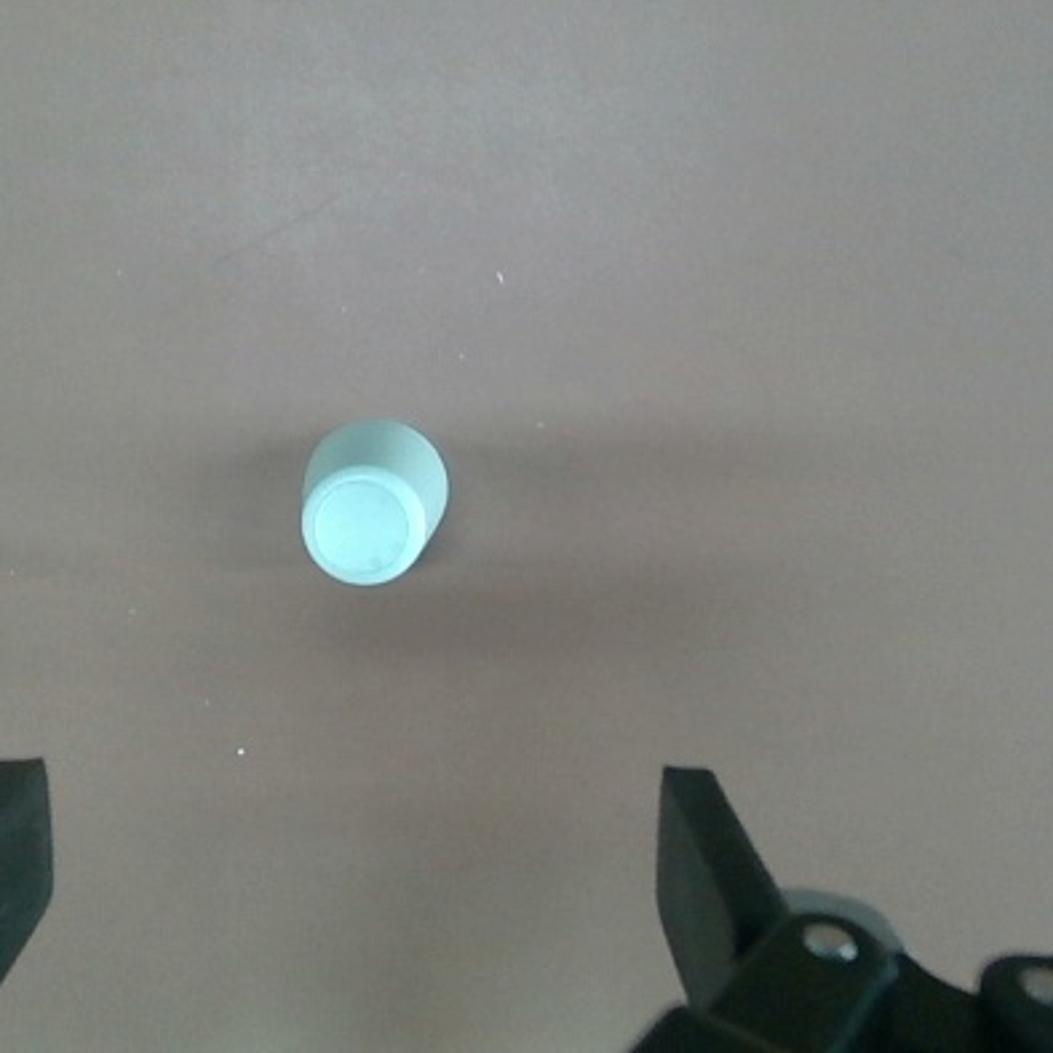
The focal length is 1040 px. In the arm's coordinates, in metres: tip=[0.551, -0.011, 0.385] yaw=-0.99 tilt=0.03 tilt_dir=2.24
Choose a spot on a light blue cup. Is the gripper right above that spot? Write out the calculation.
Light blue cup: at (378, 485)
Going straight down, the gripper lands at: (425, 447)
Error right in the image ≈ -0.020 m
Error up in the image ≈ -0.007 m
Image right, in the arm's axes = (cos(yaw), sin(yaw)) = (cos(-0.99), sin(-0.99)) = (0.549, -0.836)
Image up, in the arm's axes = (-sin(yaw), cos(yaw)) = (0.836, 0.549)
Move = error right * image right + error up * image up = -0.020 * (0.549, -0.836) + (-0.007) * (0.836, 0.549) = (-0.017, 0.013) m
Goal = tip + move = (0.551, -0.011) + (-0.017, 0.013) = (0.534, 0.002) m
Distance to move = sqrt((-0.017)^2 + 0.013^2) = 0.021 m
Lined up (within 0.02 m)? 0.021 >= 0.02, so no
